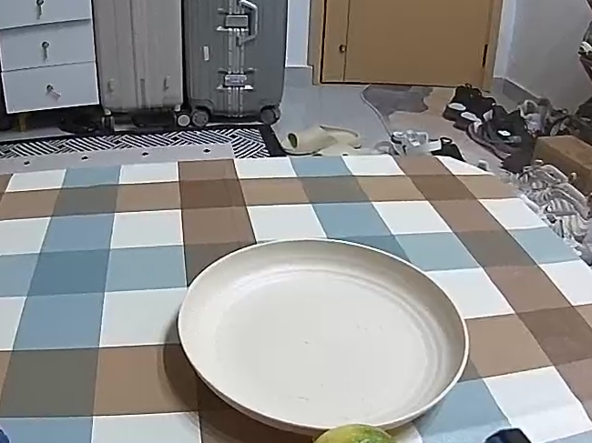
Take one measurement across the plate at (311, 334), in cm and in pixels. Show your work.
Real size ≈ 24.0 cm
Opposite edges: (179, 335), (467, 335)
Size in pixels = 467 - 179 = 288 px
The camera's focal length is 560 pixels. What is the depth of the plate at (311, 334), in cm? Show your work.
Distance = focal length × real size / size in pixels = 560 × 24.0 / 288 = 46.7 cm
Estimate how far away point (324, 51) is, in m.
2.799
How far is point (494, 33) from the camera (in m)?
2.747
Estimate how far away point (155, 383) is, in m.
0.430
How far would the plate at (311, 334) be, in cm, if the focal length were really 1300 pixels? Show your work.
Distance = focal length × real size / size in pixels = 1300 × 24.0 / 288 = 108.3 cm
